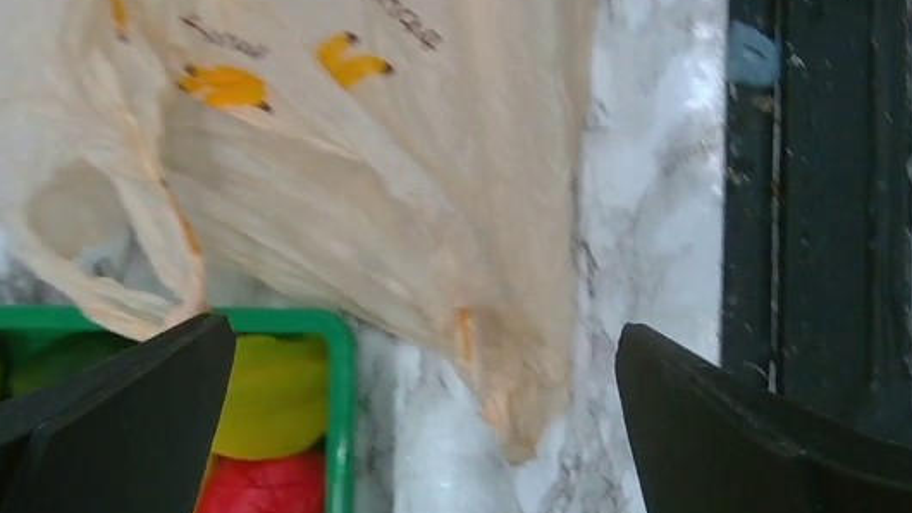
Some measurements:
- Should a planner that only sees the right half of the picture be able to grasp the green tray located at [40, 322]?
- no
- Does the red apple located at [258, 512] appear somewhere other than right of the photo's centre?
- yes
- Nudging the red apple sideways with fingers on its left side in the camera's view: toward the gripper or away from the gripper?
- toward the gripper
